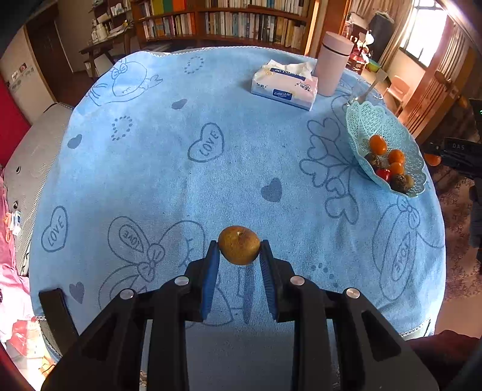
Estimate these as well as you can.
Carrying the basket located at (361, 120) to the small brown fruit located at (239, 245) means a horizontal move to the left in the frame.
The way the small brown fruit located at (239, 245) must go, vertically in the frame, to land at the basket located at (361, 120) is up.
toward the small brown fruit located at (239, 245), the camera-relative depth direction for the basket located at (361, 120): closer
